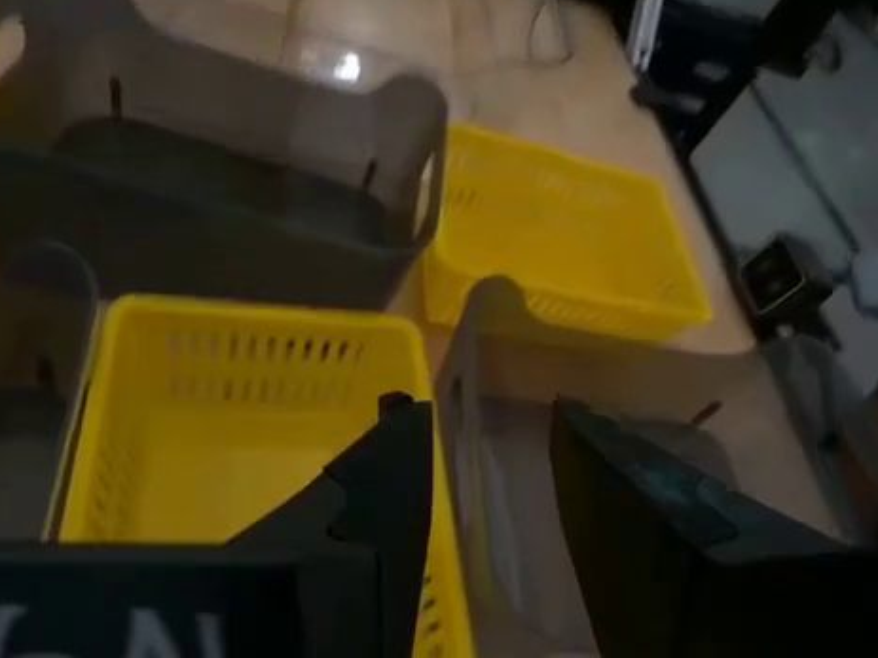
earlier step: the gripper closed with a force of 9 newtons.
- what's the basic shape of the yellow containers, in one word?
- rectangular
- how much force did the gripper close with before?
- it closed with a force of 9 newtons.
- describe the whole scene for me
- a dark two-fingered gripper is reaching over a group of open plastic bins, some bright yellow with slotted sides and others greyish and see-through. they're on a light tan surface, with some dark equipment off to the upper right. the picture is dim and a bit blurry.
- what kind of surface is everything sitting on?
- it's a smooth, light tan or wood-coloured surface with a bit of shine.
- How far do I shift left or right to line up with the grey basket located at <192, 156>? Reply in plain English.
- 15.6 cm left.
